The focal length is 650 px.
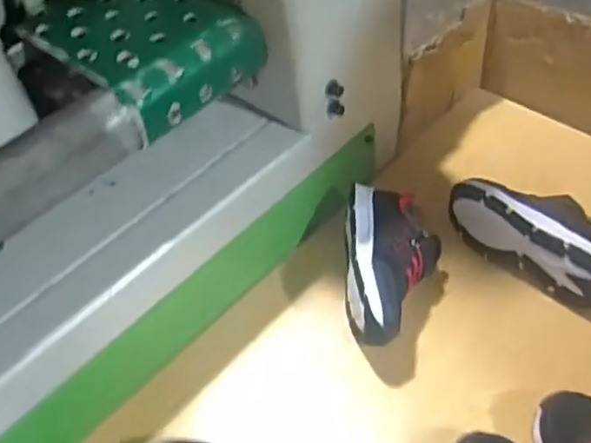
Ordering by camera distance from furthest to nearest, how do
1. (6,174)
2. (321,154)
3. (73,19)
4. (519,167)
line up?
(519,167)
(321,154)
(73,19)
(6,174)

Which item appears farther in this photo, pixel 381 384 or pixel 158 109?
pixel 381 384

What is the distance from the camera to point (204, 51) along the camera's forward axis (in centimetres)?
54.8

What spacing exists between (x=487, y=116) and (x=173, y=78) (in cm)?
42.8

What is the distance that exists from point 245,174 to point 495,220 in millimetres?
249

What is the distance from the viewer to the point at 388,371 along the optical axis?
1.958 feet

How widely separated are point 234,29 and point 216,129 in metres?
0.112

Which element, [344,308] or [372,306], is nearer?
[372,306]

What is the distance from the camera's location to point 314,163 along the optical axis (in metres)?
0.660

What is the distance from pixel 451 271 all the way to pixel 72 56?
40.8cm

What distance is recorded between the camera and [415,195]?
715 mm

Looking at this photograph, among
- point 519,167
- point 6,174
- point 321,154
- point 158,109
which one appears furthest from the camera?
point 519,167

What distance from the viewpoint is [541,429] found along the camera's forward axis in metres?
0.519

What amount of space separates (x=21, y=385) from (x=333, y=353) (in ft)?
0.885

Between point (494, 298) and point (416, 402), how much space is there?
139mm

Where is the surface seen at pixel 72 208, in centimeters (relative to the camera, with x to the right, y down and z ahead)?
(-20.1, -1.1, 59.7)

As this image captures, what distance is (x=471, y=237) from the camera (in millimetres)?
671

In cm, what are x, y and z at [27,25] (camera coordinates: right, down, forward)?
(-23.8, -17.4, 58.8)

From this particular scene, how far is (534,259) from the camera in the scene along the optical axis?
0.616 m

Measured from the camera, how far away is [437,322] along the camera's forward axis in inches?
24.58

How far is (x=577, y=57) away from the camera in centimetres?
74.3

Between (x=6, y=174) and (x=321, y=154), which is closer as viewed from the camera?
(x=6, y=174)

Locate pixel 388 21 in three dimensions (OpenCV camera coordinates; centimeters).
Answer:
(9.1, -19.7, 63.1)
